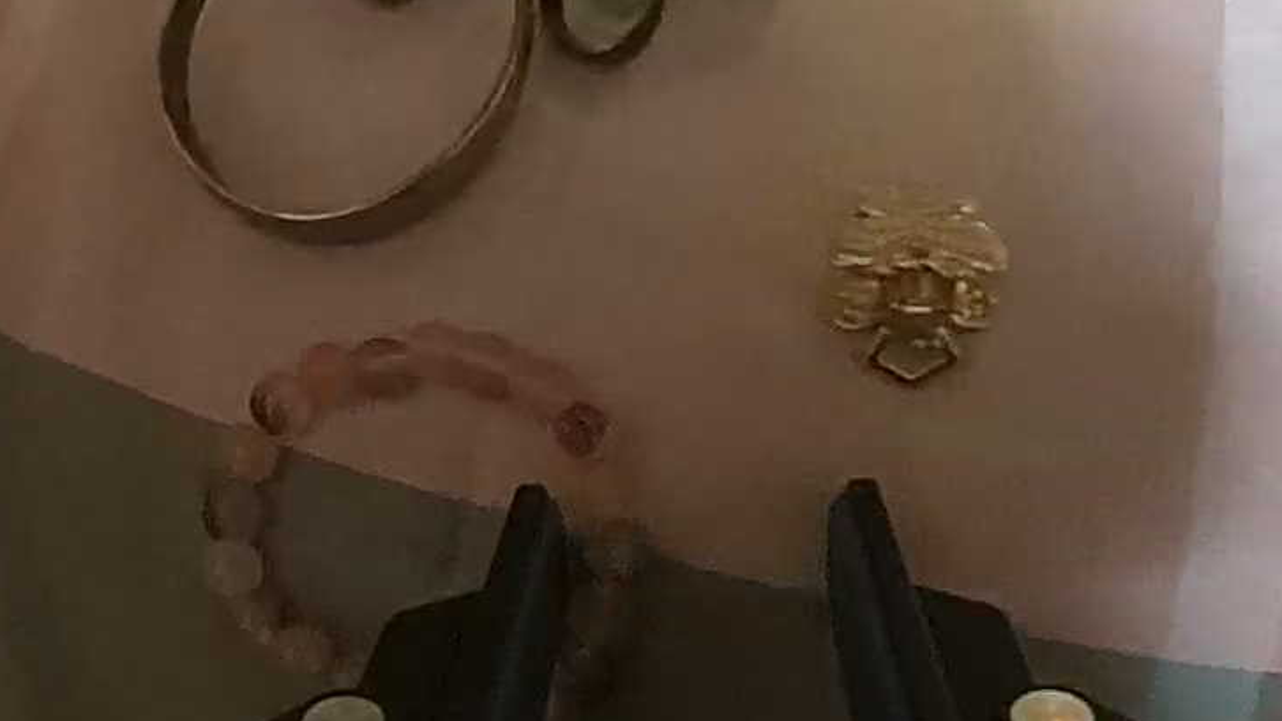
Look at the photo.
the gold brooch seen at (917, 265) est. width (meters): 0.022
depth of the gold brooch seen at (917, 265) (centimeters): 12.8
